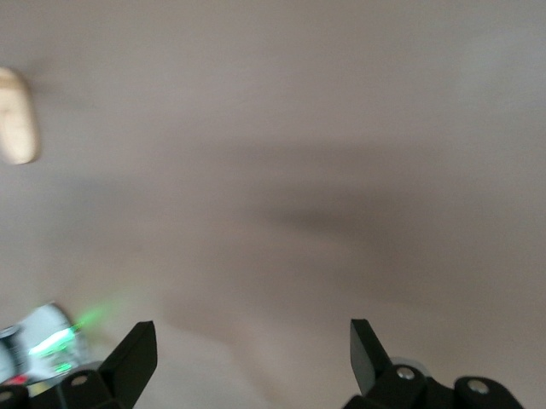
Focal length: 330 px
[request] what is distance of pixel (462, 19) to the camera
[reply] Maybe 36.5 centimeters.
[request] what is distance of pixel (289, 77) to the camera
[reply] Maybe 47.0 centimeters.
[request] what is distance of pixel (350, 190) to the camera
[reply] Maybe 47.6 centimeters.
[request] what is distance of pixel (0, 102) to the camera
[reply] Maybe 77.4 centimeters.
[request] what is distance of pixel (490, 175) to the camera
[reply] Maybe 39.5 centimeters.
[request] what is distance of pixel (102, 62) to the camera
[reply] Maybe 61.8 centimeters.
